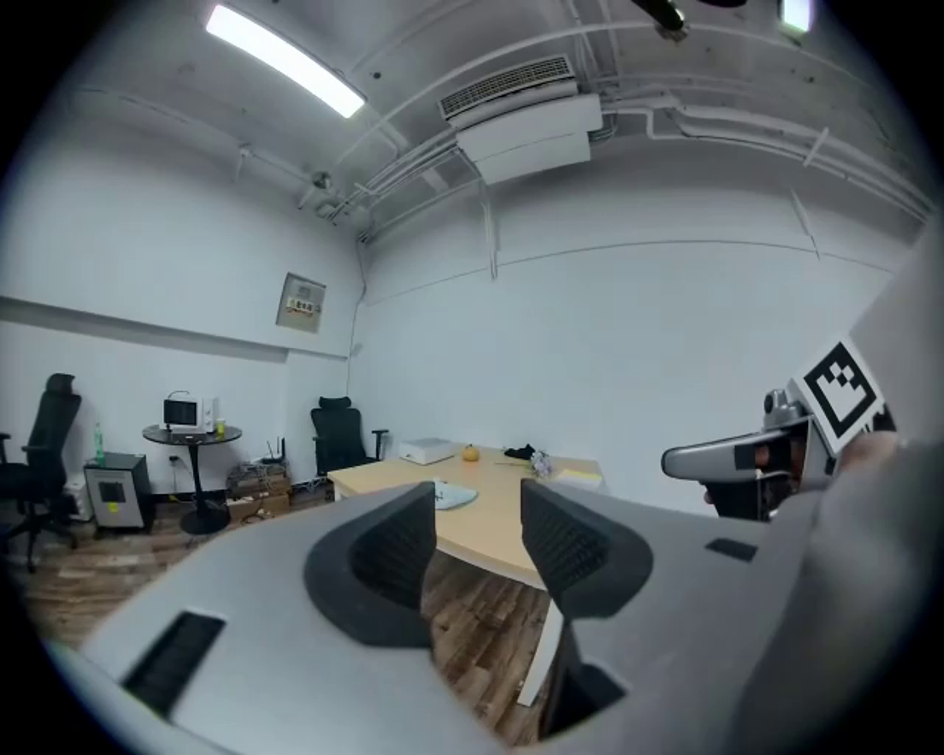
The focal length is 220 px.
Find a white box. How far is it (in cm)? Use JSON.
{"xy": [428, 449], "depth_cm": 108.2}
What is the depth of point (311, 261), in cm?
188.6
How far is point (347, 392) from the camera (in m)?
2.32
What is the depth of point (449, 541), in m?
0.48
